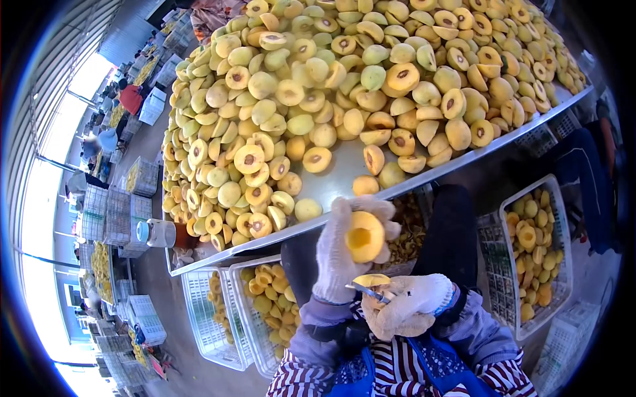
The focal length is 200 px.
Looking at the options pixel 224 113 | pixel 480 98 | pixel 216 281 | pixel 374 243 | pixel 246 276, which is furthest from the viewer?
pixel 216 281

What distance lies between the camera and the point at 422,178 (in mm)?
384

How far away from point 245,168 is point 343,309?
0.375m

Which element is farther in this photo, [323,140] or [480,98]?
[323,140]

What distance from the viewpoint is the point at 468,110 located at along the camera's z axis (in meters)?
0.337

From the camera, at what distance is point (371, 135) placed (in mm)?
447

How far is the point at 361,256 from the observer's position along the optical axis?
252mm

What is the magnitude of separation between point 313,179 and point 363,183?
0.160 meters

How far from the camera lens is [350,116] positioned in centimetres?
45.1

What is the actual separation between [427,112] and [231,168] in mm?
513

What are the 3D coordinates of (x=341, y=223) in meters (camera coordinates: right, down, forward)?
(0.029, 0.034, 0.243)

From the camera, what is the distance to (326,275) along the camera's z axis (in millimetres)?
250

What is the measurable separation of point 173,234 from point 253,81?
1.839ft

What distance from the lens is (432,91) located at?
0.347 m

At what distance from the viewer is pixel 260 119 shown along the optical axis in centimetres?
44.2

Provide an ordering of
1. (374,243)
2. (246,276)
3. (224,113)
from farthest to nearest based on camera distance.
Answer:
1. (246,276)
2. (224,113)
3. (374,243)

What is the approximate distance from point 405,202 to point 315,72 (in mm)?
582

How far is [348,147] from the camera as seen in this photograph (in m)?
0.534

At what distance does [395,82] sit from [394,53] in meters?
0.075

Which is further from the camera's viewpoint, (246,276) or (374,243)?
(246,276)

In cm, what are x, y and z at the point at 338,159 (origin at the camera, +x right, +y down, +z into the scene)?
(5.6, -9.5, 53.9)

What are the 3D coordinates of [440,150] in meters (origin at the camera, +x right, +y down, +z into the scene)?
(0.267, -0.097, 0.377)
